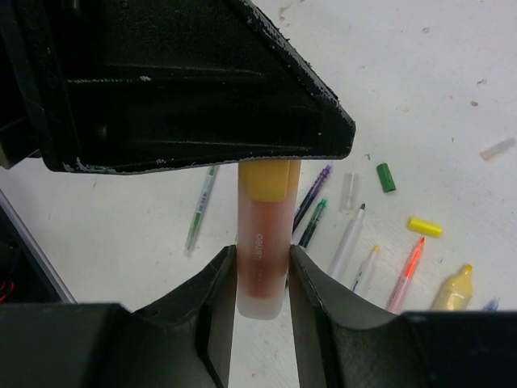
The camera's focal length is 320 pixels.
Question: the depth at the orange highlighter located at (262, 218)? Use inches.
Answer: 5.0 in

